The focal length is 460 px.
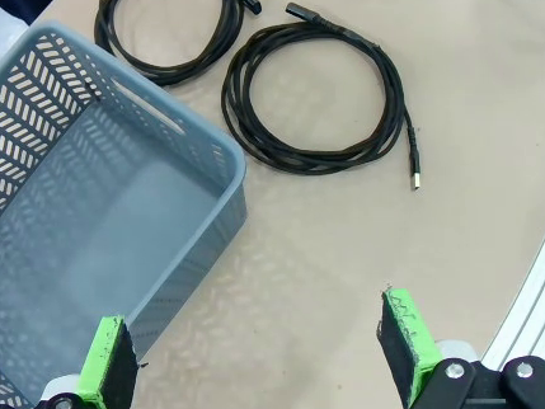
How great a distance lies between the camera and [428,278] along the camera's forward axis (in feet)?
1.270

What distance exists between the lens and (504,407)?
9.1 cm

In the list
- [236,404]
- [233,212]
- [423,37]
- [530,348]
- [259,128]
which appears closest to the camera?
[233,212]

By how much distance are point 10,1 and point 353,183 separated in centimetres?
81.2

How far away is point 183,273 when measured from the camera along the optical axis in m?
0.307

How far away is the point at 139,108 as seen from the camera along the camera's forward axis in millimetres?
366

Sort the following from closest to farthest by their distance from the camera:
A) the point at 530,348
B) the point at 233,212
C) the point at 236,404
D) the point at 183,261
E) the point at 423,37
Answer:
the point at 183,261, the point at 233,212, the point at 236,404, the point at 423,37, the point at 530,348

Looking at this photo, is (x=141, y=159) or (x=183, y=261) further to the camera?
(x=141, y=159)

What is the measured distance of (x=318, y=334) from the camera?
38.2 centimetres

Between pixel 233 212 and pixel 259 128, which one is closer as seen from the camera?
pixel 233 212

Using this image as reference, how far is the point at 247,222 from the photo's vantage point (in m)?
0.405

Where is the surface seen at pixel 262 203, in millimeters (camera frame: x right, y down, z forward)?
(-9, 0, 408)

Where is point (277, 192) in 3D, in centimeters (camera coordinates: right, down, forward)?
(0.5, -1.1, 41.0)

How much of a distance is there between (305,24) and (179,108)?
20.4 centimetres

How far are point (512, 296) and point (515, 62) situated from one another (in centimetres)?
24.2

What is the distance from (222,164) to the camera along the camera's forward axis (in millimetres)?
330

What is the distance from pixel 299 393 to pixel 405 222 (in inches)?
6.88

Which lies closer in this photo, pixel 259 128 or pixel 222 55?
pixel 259 128

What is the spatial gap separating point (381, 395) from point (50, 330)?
30.5 centimetres

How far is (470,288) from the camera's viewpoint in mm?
383

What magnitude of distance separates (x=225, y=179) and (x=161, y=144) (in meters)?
0.101

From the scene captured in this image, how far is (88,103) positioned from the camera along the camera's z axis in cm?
43.0

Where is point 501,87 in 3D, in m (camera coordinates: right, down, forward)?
(0.237, -0.117, 0.422)
